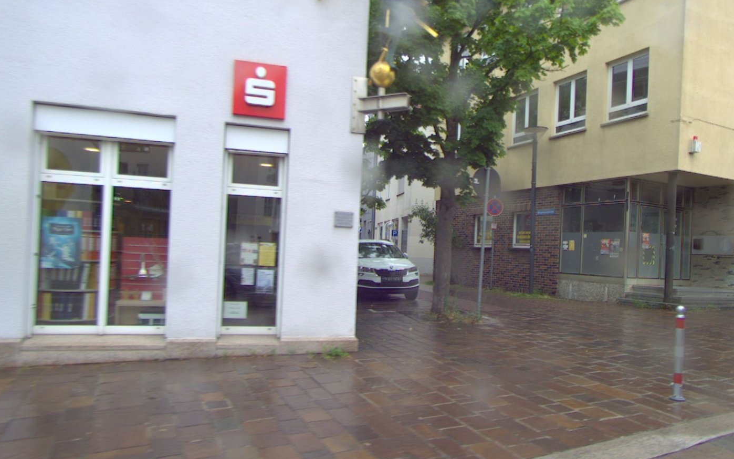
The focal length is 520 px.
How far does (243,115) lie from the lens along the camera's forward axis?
260 inches

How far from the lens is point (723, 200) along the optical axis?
14.6 m

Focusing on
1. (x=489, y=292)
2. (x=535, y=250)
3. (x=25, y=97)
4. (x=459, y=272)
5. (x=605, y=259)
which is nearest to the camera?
(x=25, y=97)

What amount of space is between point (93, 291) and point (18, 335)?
1.04 meters

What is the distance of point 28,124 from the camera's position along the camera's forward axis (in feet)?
19.7

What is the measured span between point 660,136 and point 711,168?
172 centimetres

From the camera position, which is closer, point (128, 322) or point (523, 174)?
point (128, 322)

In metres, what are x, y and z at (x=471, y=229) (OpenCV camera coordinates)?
(4.13, -0.01, 20.35)

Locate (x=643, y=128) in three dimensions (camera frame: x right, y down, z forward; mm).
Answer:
(7346, -2563, 13644)

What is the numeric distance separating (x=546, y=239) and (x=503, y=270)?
2.18 metres

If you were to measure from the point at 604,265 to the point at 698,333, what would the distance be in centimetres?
1038

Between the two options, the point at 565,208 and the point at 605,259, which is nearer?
the point at 605,259

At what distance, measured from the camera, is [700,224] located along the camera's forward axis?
15.2m

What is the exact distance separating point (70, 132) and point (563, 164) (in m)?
13.8

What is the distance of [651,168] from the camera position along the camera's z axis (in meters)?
13.4

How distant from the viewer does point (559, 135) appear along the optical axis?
16185mm

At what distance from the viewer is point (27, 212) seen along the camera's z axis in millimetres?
6086

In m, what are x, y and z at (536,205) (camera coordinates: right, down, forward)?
(5.65, -0.77, 17.12)

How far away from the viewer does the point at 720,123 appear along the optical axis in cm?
1364

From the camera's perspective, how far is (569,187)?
1670 cm

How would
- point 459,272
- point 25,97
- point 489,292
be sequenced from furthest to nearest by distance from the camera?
point 459,272, point 489,292, point 25,97

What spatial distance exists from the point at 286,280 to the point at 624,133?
37.5 feet

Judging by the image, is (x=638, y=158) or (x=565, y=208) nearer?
(x=638, y=158)
